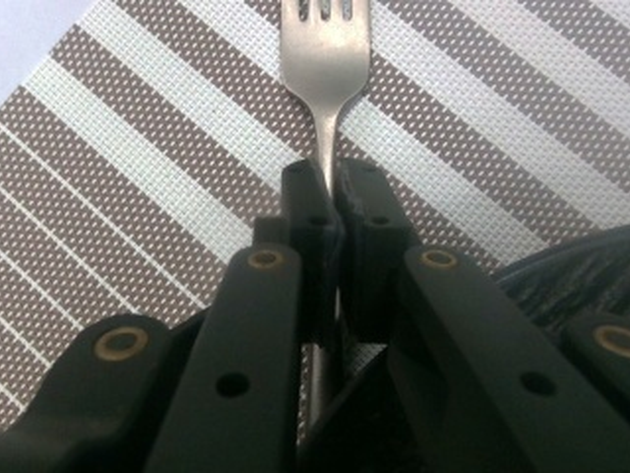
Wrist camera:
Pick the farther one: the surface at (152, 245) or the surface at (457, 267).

the surface at (152, 245)

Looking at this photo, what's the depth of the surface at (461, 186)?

about 11.3 centimetres

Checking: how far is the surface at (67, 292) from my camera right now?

about 11.4 centimetres

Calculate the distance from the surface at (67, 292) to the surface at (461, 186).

about 11.0 centimetres

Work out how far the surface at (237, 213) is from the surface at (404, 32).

about 6.6 centimetres

